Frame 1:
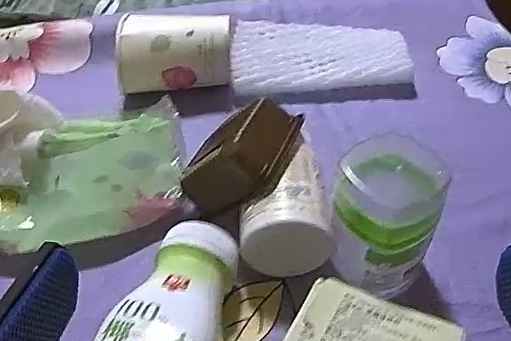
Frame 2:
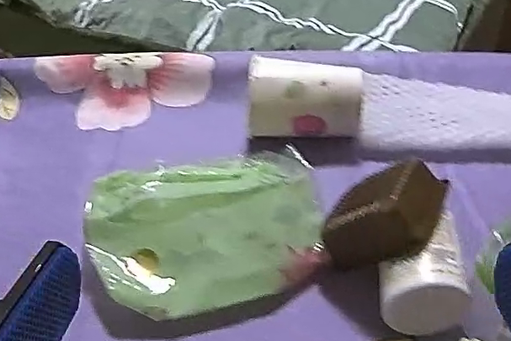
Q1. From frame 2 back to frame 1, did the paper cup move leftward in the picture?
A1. yes

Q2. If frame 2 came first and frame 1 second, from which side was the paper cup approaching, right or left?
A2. right

